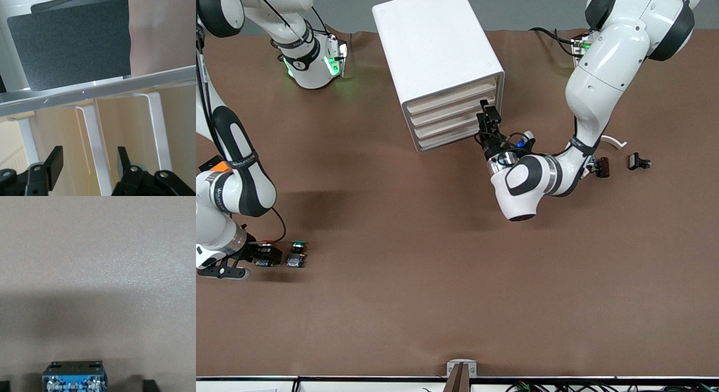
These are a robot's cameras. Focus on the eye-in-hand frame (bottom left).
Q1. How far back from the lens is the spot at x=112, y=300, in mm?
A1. 159

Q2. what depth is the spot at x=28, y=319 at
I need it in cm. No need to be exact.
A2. 16

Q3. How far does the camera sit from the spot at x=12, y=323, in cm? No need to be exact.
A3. 16

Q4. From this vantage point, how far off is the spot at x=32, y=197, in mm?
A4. 159

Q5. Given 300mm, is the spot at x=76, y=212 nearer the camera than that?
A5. Yes.

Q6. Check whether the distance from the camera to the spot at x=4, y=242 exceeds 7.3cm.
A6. Yes.

